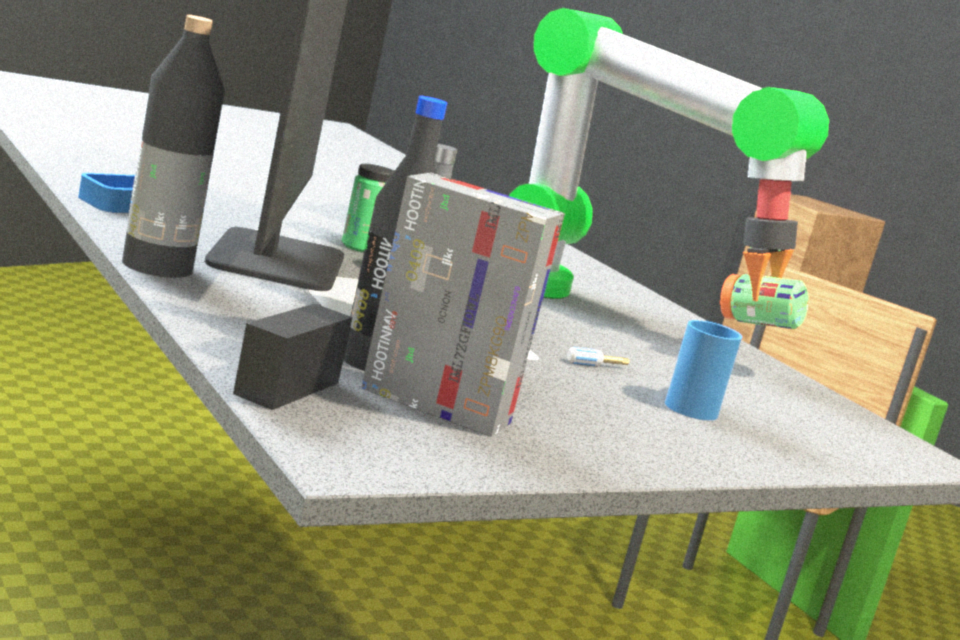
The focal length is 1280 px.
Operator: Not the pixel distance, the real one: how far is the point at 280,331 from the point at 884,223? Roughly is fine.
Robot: 12 ft
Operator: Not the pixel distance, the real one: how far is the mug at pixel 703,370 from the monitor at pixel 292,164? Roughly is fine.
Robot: 2 ft
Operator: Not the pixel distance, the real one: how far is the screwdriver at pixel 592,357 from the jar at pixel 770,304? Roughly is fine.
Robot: 1 ft
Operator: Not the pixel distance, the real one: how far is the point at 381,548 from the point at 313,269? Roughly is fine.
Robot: 5 ft
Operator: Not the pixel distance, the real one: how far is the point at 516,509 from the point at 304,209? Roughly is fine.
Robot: 3 ft
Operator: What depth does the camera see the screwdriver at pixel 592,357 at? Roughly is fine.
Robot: 5 ft
